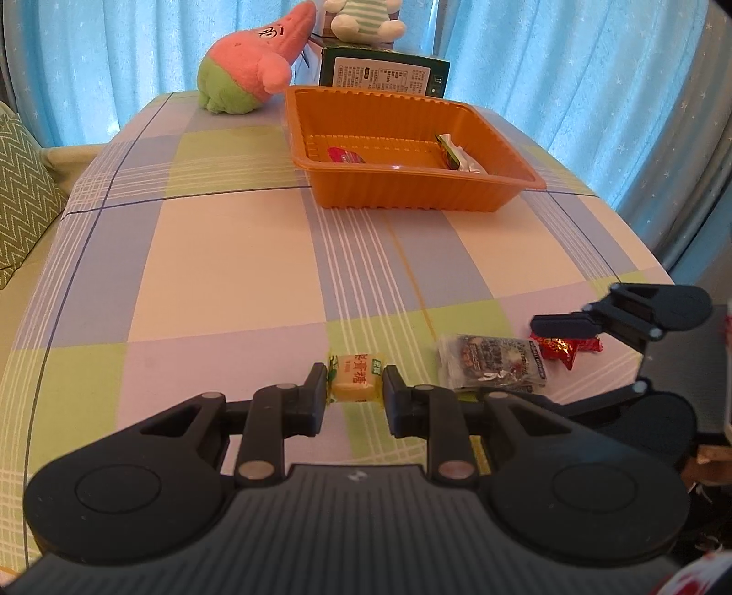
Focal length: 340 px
**Question:** Compare the depth of the orange tray located at column 411, row 192 and the white striped plush located at column 363, row 20. Which is farther?
**Answer:** the white striped plush

**Question:** Compare the depth of the dark green box located at column 384, row 73 and the yellow wrapped candy located at column 353, row 377. Which is farther?
**Answer:** the dark green box

**Question:** Compare the depth of the green-white packet located at column 457, row 155 and the surface at column 226, row 230. Which is farther?
**Answer:** the green-white packet located at column 457, row 155

**Question:** Compare the depth of the surface at column 621, row 155 and the surface at column 383, row 462. Which is farther?
**Answer:** the surface at column 621, row 155

**Question:** Compare the depth of the surface at column 455, row 417 and the surface at column 121, row 188. Which is farther?
**Answer:** the surface at column 121, row 188

**Question:** Compare the depth of the surface at column 637, row 260 and the surface at column 446, row 238. Which is farther?
**Answer:** the surface at column 637, row 260

